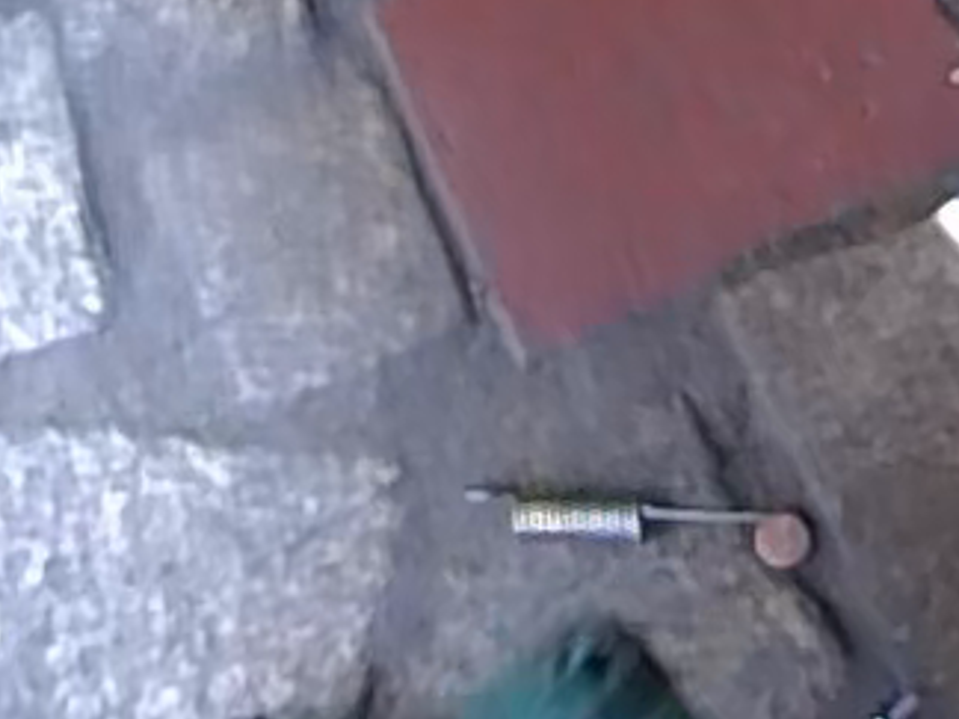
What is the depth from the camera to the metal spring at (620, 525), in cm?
52.6
